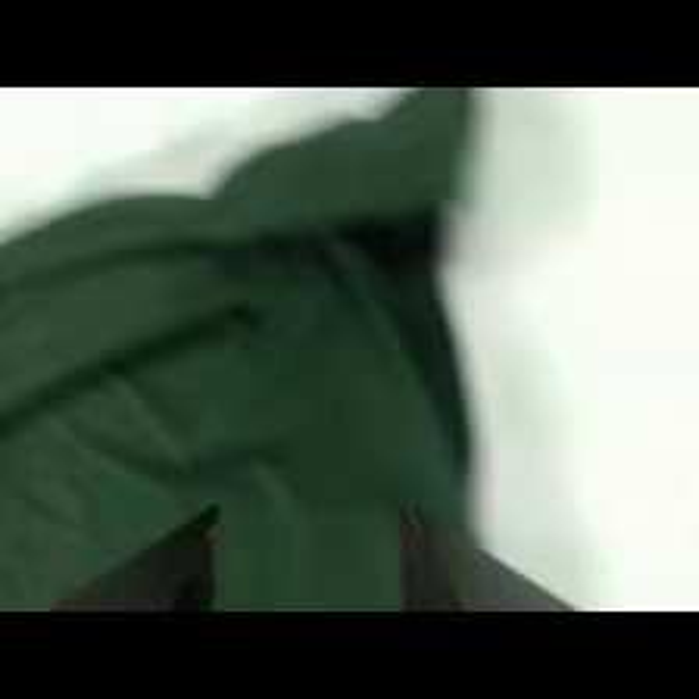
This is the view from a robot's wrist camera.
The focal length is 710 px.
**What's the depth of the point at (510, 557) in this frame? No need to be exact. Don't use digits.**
twenty-eight centimetres

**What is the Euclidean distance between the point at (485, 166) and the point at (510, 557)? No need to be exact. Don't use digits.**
fifteen centimetres

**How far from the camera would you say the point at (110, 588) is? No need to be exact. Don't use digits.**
fourteen centimetres

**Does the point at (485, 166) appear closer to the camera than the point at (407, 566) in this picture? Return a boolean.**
false

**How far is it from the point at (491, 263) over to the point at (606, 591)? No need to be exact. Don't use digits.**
thirteen centimetres

